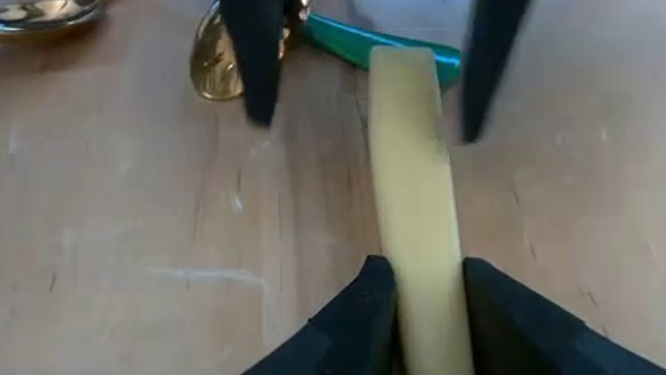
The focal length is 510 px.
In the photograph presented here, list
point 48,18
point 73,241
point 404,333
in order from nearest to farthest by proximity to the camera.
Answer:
point 404,333 < point 73,241 < point 48,18

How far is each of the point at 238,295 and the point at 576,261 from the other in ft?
0.234

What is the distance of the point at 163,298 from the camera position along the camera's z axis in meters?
0.106

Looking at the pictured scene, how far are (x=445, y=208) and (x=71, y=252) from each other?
0.265 ft

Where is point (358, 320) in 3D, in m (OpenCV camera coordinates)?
(0.004, 0.020, 0.076)

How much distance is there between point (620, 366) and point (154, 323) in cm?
8.3

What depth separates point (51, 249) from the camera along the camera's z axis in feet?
0.381

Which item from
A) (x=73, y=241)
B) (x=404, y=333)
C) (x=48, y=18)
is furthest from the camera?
(x=48, y=18)

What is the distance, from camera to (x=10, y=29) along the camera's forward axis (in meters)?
0.148

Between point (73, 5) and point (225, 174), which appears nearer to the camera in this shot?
point (225, 174)

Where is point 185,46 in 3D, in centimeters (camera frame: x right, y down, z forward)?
(-4.4, -4.3, 16.1)

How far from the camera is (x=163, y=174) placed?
5.05 inches

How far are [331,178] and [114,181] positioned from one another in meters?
0.052

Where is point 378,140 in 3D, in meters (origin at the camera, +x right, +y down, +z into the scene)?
(0.010, -0.010, 0.107)

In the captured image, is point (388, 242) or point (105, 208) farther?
point (105, 208)

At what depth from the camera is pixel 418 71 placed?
11.4cm

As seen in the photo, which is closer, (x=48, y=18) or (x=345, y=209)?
(x=345, y=209)

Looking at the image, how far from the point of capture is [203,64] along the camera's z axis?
143 mm

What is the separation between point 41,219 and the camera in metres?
0.122

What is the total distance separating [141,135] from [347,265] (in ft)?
0.219

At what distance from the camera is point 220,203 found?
121mm

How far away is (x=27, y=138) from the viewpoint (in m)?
0.139

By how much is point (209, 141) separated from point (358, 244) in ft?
0.164
